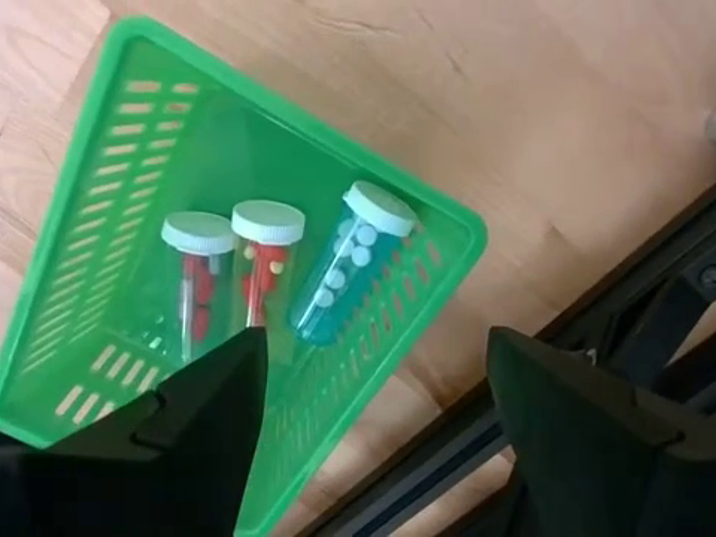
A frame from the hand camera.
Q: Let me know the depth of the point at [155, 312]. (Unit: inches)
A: 8.3 in
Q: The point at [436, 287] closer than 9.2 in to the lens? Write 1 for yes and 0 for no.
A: 1
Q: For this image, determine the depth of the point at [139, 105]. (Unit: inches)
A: 5.6 in
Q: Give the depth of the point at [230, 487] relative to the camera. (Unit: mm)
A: 80 mm
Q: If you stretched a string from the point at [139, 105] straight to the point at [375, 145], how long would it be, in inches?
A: 3.2 in
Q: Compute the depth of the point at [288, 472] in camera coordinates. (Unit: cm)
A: 17.7 cm
